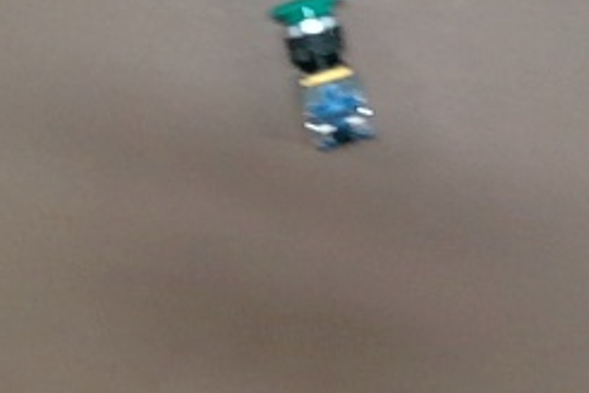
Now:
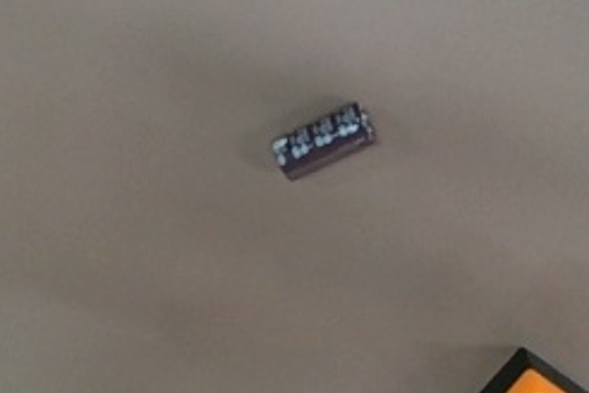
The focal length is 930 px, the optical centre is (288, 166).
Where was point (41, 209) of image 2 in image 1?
out of view
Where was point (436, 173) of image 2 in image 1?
out of view
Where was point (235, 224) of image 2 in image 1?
out of view
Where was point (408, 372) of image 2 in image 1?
out of view
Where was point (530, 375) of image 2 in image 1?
out of view
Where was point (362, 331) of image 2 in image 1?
out of view
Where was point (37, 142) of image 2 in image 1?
out of view
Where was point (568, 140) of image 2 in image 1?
out of view
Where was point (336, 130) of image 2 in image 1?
out of view
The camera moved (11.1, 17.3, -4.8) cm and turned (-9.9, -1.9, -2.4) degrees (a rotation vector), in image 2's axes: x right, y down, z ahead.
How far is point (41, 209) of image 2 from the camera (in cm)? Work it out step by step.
Same point in image 1: out of view, so can't triangulate
Estimated depth ≈ 64.6 cm
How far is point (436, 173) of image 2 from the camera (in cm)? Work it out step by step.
Same point in image 1: out of view, so can't triangulate
Estimated depth ≈ 61.6 cm
